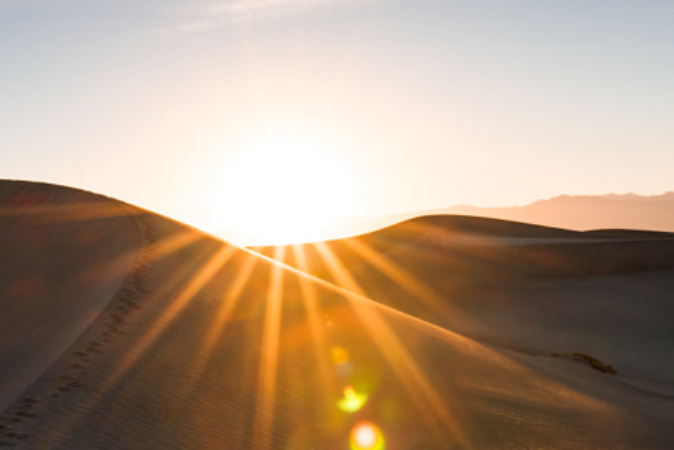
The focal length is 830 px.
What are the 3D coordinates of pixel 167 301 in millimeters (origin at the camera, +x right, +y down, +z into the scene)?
(-3259, 1488, 15644)

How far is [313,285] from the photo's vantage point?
63.8 feet

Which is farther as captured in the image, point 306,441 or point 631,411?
point 631,411

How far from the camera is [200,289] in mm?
16831

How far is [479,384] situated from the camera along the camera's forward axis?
14.8 metres

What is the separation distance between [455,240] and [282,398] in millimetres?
41454

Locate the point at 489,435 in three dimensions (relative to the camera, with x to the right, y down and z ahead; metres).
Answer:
(2.16, 3.04, 12.01)

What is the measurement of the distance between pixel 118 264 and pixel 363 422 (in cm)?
819

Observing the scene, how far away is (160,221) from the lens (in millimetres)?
22800

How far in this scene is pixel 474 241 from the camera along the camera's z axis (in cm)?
5177

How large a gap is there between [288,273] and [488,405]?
7611 millimetres

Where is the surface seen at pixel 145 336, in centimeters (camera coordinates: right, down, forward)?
(-319, 186, 1347)

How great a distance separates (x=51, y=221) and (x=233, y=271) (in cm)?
594

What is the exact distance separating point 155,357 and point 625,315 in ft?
83.3

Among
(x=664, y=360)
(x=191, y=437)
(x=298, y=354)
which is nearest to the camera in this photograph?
(x=191, y=437)

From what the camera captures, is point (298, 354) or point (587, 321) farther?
point (587, 321)

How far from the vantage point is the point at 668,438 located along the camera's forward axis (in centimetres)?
1313

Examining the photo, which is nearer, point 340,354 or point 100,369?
point 100,369

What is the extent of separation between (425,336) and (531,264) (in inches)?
1072

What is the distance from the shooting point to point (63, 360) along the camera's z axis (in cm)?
1216

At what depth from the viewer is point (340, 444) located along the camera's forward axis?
1094 centimetres

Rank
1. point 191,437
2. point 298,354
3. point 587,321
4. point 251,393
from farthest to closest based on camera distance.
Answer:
point 587,321, point 298,354, point 251,393, point 191,437

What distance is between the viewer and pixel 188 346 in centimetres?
1346
